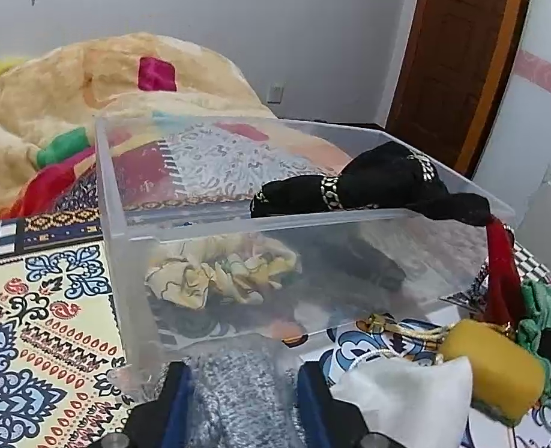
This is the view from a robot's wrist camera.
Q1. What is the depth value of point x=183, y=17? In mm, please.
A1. Roughly 1413 mm from the viewpoint.

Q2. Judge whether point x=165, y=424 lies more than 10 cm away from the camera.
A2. No.

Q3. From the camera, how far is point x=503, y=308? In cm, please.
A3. 19.1 cm or so.

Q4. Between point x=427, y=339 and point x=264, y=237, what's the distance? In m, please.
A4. About 0.134 m apart.

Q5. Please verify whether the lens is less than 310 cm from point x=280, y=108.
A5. Yes.

